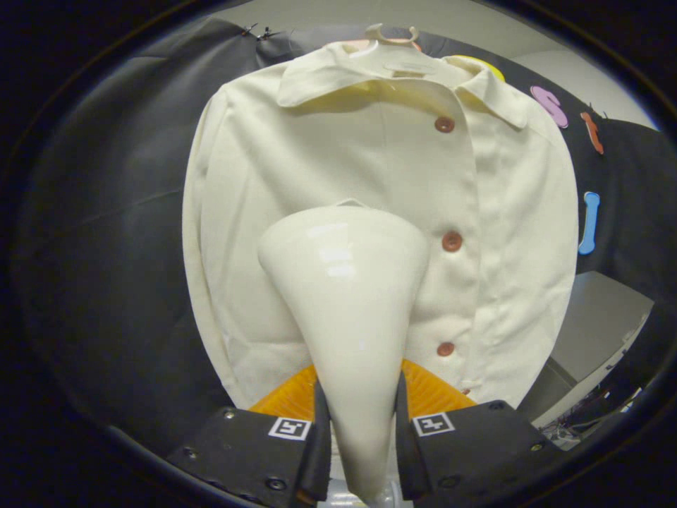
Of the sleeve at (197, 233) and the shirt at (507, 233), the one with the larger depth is the sleeve.
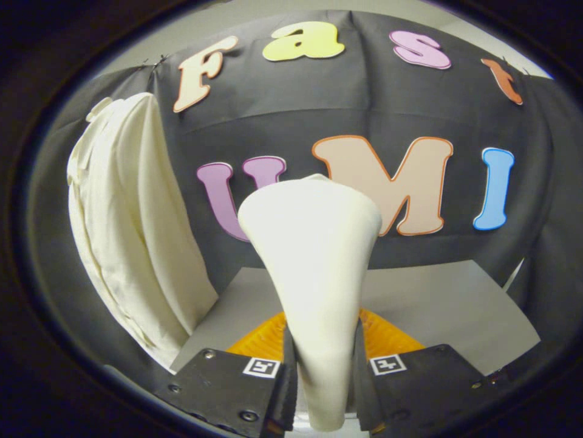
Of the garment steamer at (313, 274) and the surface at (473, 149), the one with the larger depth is the surface at (473, 149).
